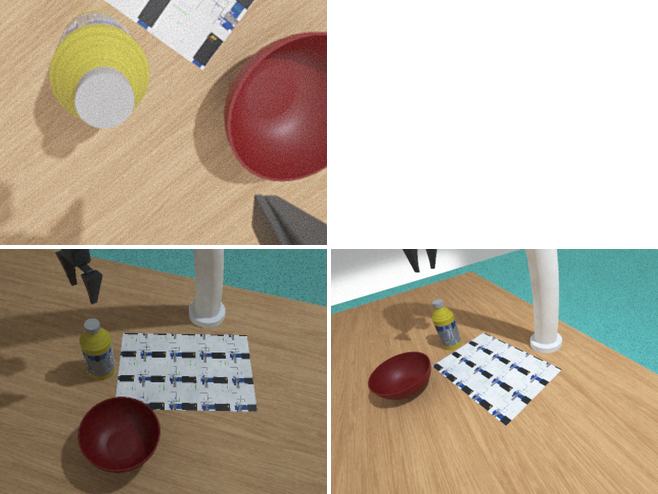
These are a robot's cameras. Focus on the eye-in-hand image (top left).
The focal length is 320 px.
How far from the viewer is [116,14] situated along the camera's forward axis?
281mm

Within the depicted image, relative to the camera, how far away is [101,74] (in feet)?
0.505

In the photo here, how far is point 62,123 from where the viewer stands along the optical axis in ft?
1.028

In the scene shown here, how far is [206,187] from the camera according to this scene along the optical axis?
389mm

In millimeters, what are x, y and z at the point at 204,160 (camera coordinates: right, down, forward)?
(48, 44, 372)

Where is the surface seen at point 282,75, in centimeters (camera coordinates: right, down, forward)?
(12.9, -5.1, 34.3)

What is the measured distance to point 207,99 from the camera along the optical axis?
0.339m

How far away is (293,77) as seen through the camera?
13.68 inches

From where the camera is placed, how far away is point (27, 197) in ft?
1.114

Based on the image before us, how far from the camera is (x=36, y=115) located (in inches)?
11.95

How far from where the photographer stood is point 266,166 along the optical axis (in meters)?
0.340

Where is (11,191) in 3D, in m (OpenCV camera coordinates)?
(-0.159, 0.072, 0.332)
